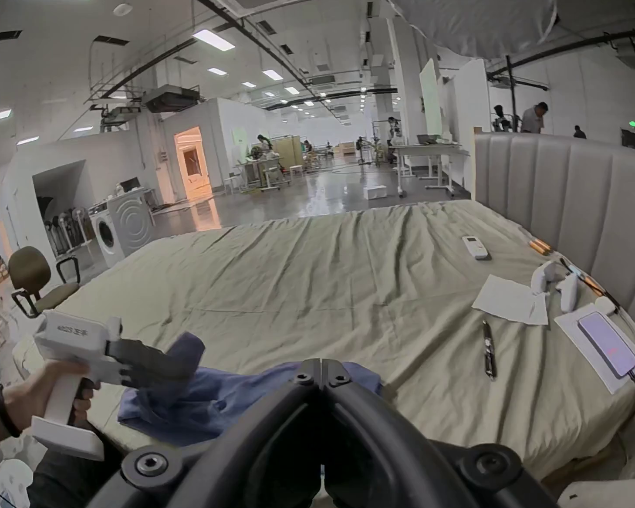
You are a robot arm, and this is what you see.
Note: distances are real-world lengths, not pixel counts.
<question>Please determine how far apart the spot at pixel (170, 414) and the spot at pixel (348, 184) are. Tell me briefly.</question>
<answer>Somewhere around 4.83 m.</answer>
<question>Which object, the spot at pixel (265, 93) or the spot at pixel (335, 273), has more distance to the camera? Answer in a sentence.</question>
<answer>It would be the spot at pixel (265, 93).</answer>
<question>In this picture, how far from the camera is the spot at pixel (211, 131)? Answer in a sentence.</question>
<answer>It's 6.50 m away.</answer>
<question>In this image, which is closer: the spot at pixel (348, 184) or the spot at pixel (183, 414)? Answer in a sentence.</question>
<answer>That would be the spot at pixel (183, 414).</answer>
